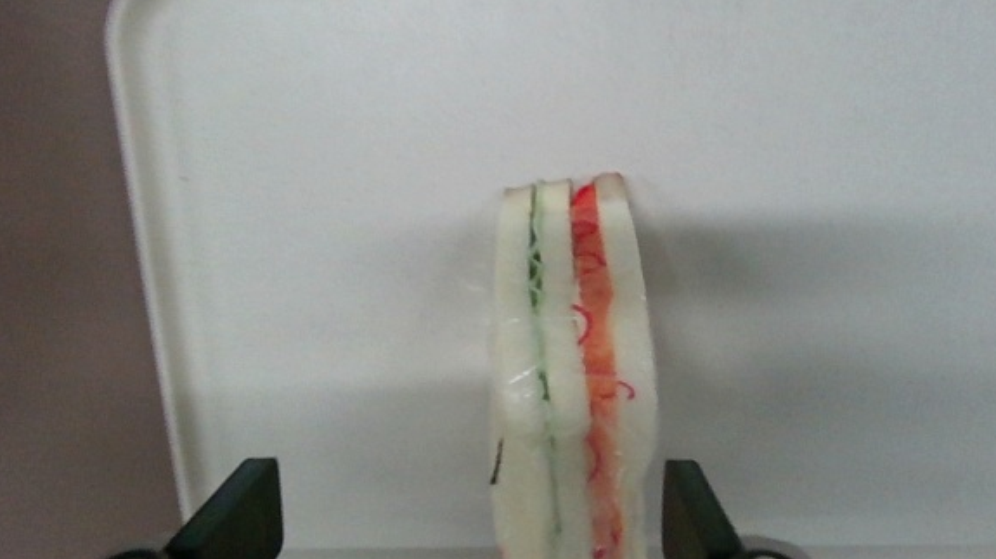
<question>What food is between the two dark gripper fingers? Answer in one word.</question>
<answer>Sandwich</answer>
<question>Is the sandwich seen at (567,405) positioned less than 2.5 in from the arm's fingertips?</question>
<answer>Yes</answer>
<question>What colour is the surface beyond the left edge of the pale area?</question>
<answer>Brownish grey</answer>
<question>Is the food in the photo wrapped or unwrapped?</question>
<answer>It is wrapped in clear plastic.</answer>
